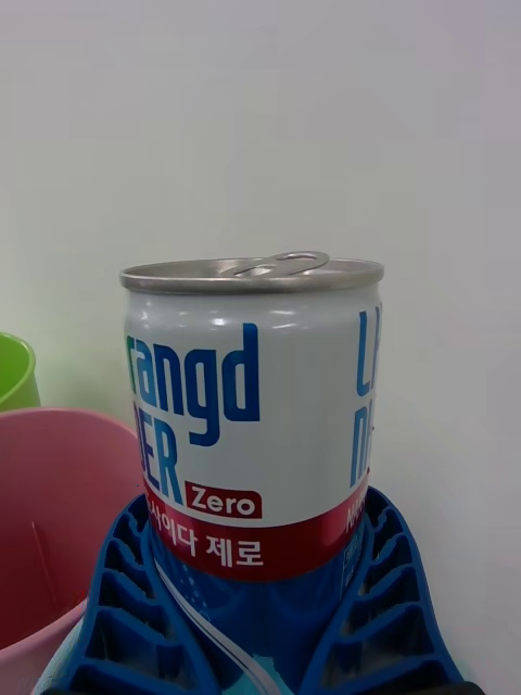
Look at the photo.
<question>Order the spot at 423,352 and the spot at 411,111 by distance to the camera: which is closest?</question>
<answer>the spot at 411,111</answer>
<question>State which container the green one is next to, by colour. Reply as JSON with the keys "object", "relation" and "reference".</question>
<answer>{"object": "green container", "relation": "next to", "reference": "pink container"}</answer>
<question>Is the spot at 441,55 or the pink bin @ 50,521 the nearer one?</question>
<answer>the spot at 441,55</answer>
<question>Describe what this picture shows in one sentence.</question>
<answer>A white, red and blue drink can is held between the blue fingers of a gripper in front of a plain pale wall, with pink and green containers at the left.</answer>
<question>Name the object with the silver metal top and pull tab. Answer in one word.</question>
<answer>Can</answer>
